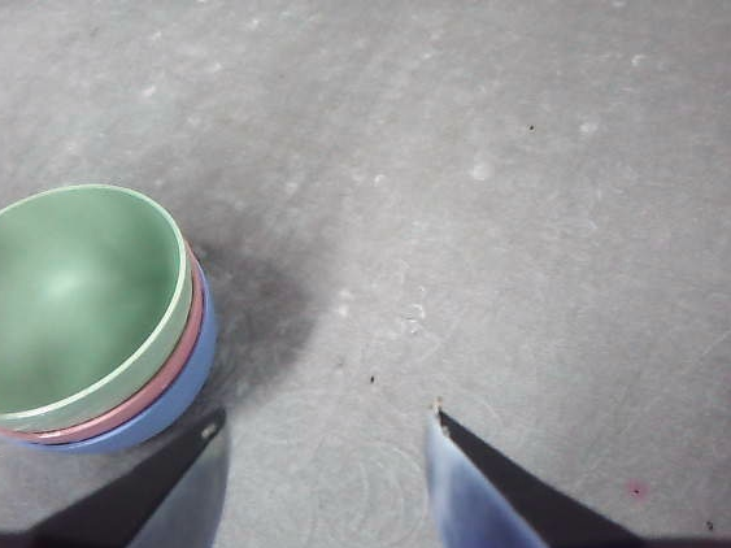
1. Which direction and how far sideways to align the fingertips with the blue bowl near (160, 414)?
That's 92 millimetres left.
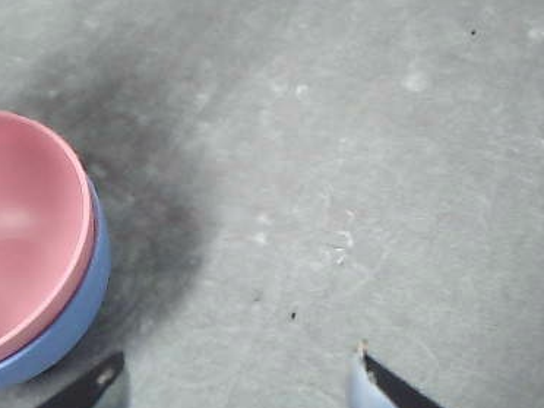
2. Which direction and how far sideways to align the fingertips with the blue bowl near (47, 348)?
That's 92 millimetres left.
